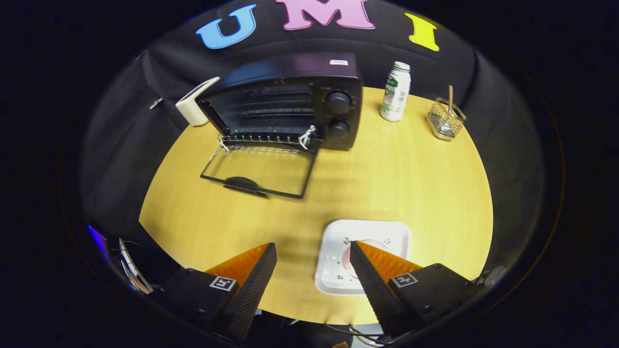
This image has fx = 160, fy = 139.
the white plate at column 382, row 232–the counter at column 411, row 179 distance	142 millimeters.
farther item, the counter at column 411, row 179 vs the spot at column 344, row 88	The counter at column 411, row 179.
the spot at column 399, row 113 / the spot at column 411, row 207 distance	277 millimeters.
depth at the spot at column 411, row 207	258 millimeters.
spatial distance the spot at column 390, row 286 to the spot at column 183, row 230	481 millimeters.
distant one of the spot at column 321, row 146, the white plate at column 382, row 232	The spot at column 321, row 146.
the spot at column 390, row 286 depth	63 millimeters.
